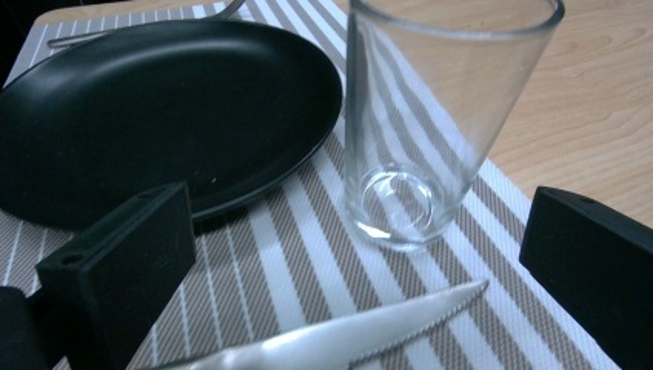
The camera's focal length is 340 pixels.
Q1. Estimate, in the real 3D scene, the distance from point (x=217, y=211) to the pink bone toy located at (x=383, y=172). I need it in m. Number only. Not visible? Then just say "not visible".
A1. not visible

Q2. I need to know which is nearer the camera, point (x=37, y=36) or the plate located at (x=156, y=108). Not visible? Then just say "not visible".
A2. plate located at (x=156, y=108)

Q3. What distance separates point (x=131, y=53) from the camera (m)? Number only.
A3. 0.259

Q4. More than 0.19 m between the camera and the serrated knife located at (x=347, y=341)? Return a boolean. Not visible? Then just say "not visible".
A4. false

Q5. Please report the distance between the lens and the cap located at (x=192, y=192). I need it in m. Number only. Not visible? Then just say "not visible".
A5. not visible

